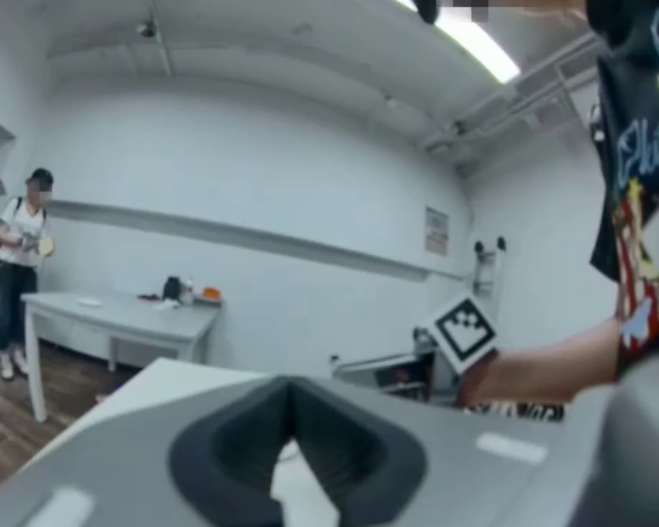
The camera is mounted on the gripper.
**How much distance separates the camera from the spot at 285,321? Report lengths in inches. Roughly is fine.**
Around 74 in

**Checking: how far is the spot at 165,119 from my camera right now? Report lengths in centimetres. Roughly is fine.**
Around 144 cm

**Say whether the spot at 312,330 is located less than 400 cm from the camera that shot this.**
Yep

